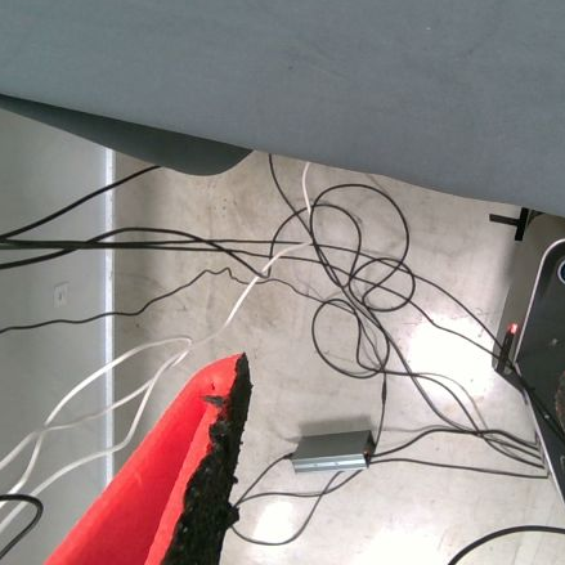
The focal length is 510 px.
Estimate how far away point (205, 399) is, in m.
0.080
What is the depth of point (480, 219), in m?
1.164
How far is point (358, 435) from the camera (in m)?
1.408
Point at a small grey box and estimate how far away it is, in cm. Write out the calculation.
Position in the image: (345, 449)
Edges: (293, 456), (374, 448)
Apparent size = √((374 − 293)² + (456 − 448)²) = 81 px
Real size ≈ 22.9 cm
Distance = focal length × real size / apparent size = 510 × 22.9 / 81 = 144.2 cm
